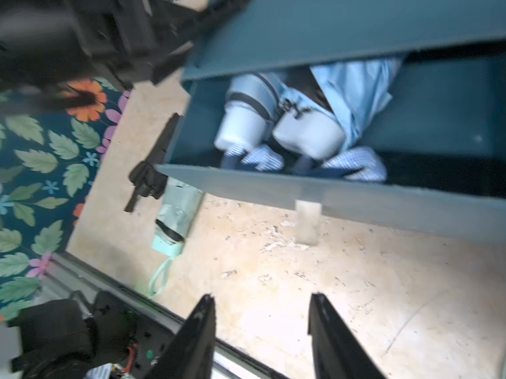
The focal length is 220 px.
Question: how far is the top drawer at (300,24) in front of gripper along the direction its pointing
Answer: 8.4 cm

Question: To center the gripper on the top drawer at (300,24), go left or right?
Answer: right

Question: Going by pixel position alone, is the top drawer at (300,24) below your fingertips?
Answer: no

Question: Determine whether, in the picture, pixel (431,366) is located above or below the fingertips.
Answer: below

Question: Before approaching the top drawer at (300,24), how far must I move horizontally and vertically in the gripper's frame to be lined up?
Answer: 2.4 cm right, 10.5 cm up

